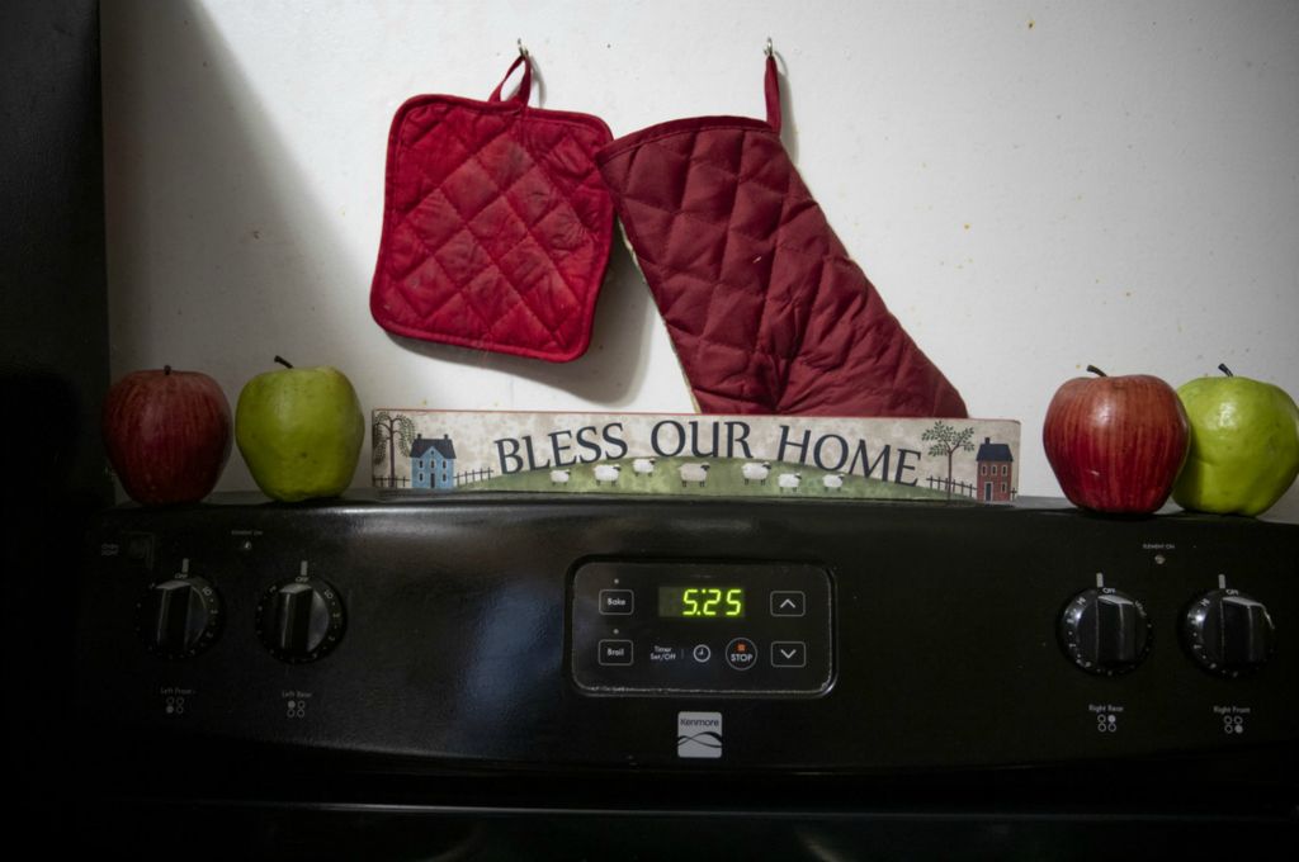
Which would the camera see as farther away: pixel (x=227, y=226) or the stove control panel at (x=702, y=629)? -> That would be pixel (x=227, y=226).
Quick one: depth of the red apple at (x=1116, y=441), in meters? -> Close to 0.541 m.
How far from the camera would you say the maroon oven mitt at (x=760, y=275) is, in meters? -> The maroon oven mitt at (x=760, y=275) sits about 0.719 m away.
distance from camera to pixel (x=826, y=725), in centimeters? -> Pixel (x=826, y=725) sits about 50.2 cm away.
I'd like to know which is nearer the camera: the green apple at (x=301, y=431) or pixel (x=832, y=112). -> The green apple at (x=301, y=431) is nearer the lens.
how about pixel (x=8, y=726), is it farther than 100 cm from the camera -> No.
